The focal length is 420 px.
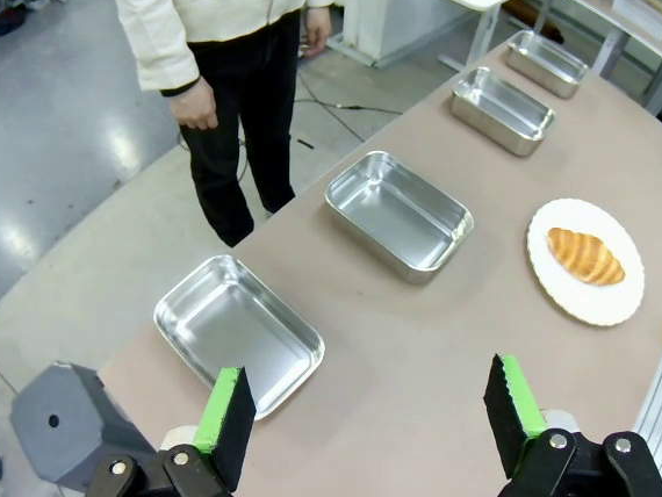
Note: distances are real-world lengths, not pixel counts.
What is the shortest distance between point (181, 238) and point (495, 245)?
134.3 centimetres

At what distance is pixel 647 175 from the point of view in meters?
0.693

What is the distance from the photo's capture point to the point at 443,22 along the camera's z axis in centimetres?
233.8

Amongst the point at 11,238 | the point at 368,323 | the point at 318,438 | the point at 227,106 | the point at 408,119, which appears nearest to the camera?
the point at 318,438

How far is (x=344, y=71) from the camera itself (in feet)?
7.157

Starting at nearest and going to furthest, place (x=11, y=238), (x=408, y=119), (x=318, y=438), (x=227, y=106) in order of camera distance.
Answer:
(x=318, y=438) → (x=408, y=119) → (x=227, y=106) → (x=11, y=238)

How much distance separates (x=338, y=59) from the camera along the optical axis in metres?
2.241

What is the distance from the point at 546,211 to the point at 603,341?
0.222 metres

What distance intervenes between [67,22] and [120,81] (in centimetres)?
137.6

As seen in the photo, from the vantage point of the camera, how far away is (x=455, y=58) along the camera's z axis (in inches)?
90.81

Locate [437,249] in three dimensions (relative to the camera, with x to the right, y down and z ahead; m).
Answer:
(0.149, 0.000, 0.580)

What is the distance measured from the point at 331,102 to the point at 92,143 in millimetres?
1261

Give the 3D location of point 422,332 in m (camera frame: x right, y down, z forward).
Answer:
(0.115, 0.106, 0.518)

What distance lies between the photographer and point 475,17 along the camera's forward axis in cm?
258.7

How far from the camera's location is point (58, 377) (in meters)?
0.873

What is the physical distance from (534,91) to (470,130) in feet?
0.787

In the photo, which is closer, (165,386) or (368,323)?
(165,386)

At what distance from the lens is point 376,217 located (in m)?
0.600

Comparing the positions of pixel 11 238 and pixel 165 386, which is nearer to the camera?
pixel 165 386

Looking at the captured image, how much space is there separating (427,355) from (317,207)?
0.852 ft

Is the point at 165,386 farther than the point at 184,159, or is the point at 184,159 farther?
the point at 184,159

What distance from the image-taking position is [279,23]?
0.857 metres

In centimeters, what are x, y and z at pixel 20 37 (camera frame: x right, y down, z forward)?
(-271.8, -186.7, 262.2)
